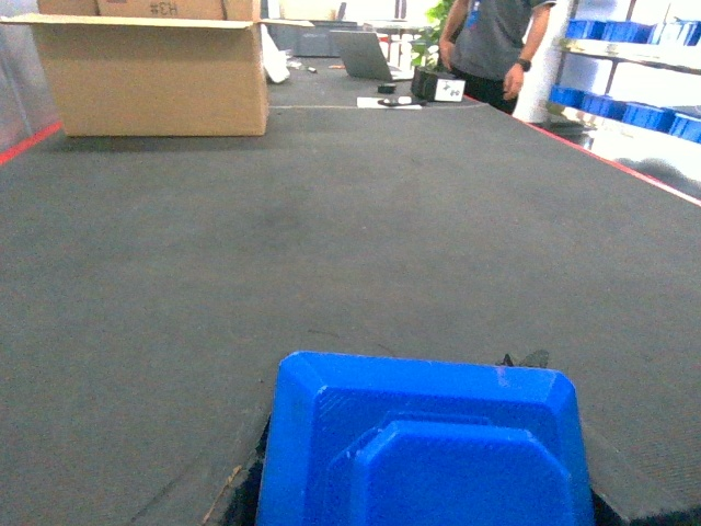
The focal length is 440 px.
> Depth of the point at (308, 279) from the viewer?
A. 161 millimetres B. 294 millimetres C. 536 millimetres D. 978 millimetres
C.
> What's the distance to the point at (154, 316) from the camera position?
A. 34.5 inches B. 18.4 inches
B.
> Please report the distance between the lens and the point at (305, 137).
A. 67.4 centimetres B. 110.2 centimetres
B.
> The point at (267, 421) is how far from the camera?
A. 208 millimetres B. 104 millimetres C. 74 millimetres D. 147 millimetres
C.
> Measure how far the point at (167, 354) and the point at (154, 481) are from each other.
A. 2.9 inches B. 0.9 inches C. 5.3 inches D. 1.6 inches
C.
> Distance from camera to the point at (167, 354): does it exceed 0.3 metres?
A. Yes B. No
A.
